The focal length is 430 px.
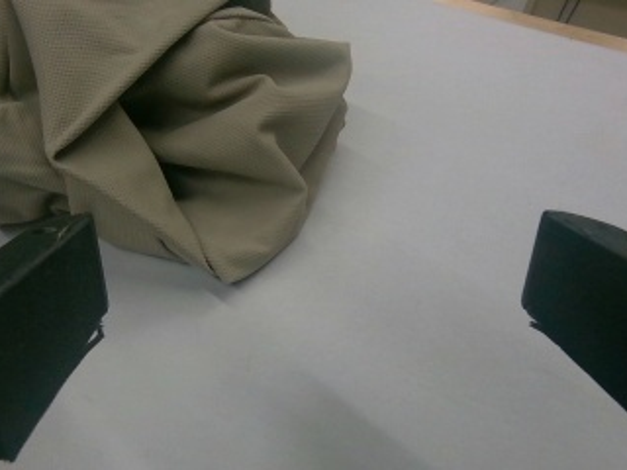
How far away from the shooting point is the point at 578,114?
0.287m

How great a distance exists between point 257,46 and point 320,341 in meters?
0.120

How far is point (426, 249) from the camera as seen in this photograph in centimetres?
19.5

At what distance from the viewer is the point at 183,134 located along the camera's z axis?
16.9 centimetres

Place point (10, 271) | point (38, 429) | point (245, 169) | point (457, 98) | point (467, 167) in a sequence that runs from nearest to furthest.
point (10, 271) < point (38, 429) < point (245, 169) < point (467, 167) < point (457, 98)

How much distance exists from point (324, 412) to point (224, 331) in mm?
47

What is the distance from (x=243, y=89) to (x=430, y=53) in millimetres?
225

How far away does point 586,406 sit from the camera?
14.9cm

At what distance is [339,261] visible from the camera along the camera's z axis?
18.7 cm

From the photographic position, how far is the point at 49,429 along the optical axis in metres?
0.129

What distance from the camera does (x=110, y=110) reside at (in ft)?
0.473

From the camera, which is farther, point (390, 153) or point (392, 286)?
point (390, 153)

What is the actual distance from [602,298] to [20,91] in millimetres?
204

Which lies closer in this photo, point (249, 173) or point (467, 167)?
point (249, 173)

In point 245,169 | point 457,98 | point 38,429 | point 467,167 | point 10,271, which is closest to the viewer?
point 10,271

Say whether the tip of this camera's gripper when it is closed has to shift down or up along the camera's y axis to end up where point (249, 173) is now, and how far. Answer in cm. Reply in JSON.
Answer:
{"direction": "up", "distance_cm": 3.2}

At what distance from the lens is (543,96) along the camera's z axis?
0.302 meters

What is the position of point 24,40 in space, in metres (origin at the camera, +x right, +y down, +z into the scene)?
(-0.111, -0.075, 0.155)

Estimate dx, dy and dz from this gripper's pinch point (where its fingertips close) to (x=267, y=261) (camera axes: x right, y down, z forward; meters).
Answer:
(-0.020, 0.005, 0.065)

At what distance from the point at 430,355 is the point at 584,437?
5.2 cm

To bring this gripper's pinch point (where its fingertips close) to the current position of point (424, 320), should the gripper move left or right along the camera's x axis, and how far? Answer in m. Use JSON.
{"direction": "right", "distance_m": 0.042}

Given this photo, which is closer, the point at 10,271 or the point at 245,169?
the point at 10,271

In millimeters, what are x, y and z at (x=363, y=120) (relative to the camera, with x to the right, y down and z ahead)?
(31, -71, 268)

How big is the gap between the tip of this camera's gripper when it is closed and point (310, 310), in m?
0.060

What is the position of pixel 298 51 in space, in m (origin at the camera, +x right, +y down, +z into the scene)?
(-0.007, -0.080, 0.184)

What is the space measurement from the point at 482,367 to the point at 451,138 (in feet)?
0.490

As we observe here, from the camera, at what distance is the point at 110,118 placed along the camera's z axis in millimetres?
144
